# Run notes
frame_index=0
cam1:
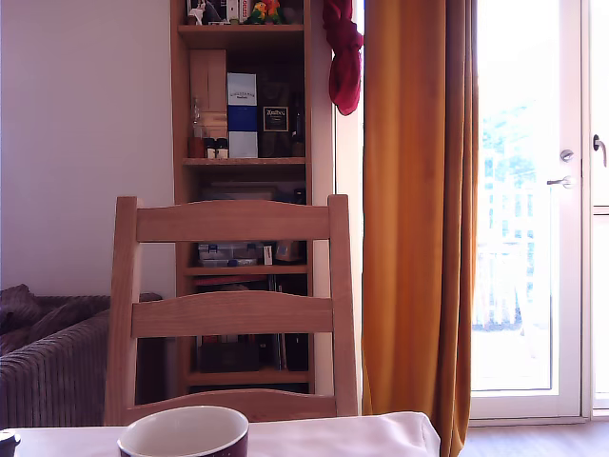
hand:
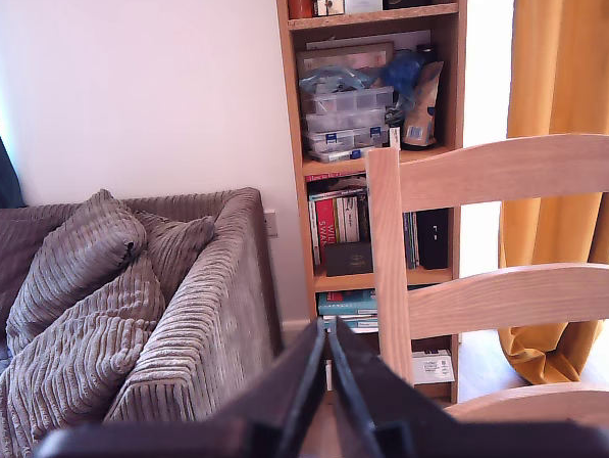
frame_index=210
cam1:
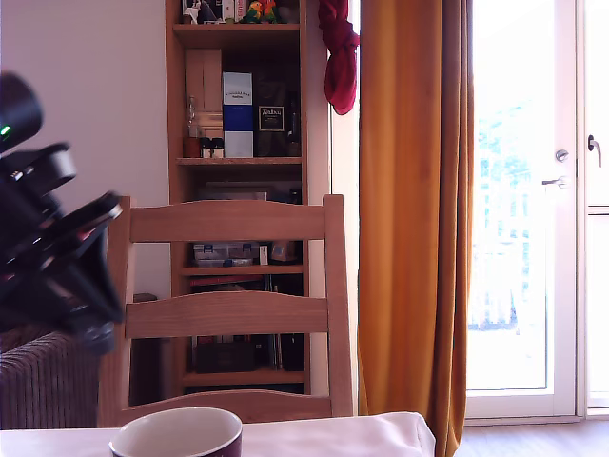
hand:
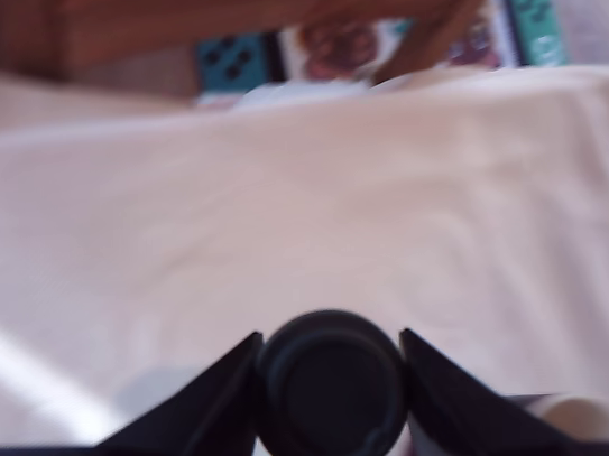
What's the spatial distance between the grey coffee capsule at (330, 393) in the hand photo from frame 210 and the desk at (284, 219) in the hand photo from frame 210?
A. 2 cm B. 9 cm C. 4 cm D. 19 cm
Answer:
D
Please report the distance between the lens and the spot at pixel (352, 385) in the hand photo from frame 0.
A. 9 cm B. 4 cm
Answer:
A
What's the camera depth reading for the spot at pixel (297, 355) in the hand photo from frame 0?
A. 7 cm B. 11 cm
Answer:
B
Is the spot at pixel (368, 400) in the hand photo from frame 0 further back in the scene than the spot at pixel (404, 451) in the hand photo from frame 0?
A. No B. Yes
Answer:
B
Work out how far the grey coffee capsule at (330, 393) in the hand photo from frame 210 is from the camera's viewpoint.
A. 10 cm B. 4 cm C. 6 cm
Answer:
A
